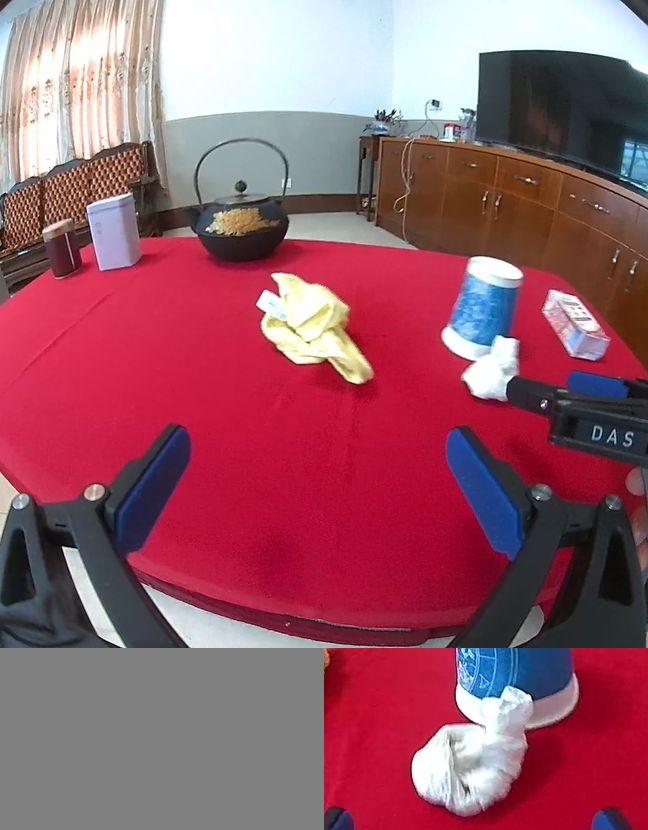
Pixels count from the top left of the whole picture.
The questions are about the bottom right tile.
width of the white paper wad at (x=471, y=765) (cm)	3.8
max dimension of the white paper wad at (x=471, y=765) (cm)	6.5
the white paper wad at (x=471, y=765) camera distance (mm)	160
